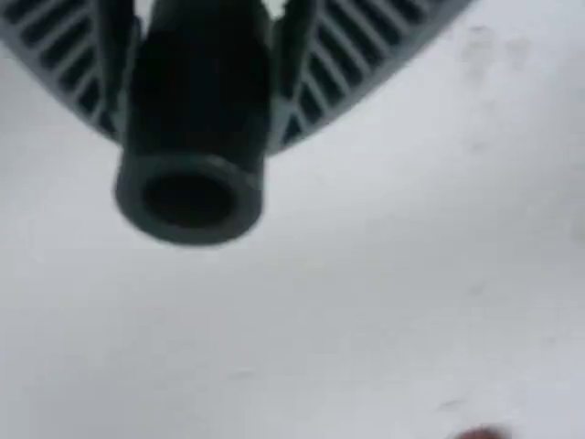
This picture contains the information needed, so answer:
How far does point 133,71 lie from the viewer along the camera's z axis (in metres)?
0.065

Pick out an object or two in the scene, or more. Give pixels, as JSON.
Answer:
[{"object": "black sleeve", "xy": [194, 137]}]

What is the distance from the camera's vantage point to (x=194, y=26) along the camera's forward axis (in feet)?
0.215

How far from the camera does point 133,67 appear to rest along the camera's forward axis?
6.5 cm

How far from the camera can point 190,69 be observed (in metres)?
0.062

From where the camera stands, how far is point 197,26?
0.215ft
